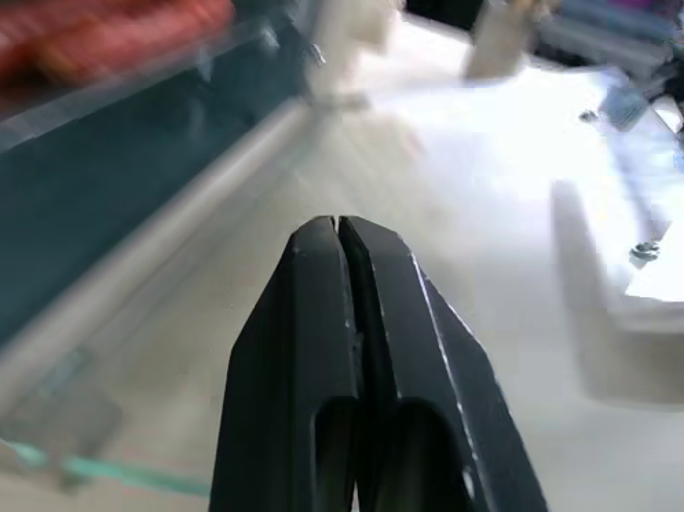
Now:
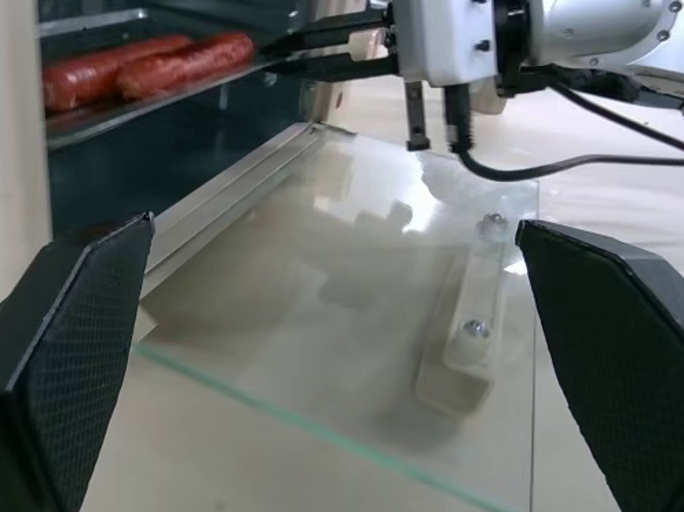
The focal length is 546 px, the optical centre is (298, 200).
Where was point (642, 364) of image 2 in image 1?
on the gripper
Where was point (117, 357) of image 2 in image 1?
on the gripper
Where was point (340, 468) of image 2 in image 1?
out of view
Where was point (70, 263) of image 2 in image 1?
on the gripper
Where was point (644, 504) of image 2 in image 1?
on the gripper
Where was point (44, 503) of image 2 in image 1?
on the gripper
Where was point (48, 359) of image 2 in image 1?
on the gripper
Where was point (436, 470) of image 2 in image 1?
out of view
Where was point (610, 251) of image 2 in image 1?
on the gripper
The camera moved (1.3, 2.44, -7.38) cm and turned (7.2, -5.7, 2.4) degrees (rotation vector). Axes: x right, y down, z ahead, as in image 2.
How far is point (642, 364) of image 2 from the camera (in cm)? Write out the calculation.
Match in image 1: it moves with the camera, so can't triangulate
Depth by eye ≈ 6.8 cm
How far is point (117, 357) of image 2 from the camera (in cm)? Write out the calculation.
Match in image 1: it moves with the camera, so can't triangulate
Depth by eye ≈ 8.1 cm
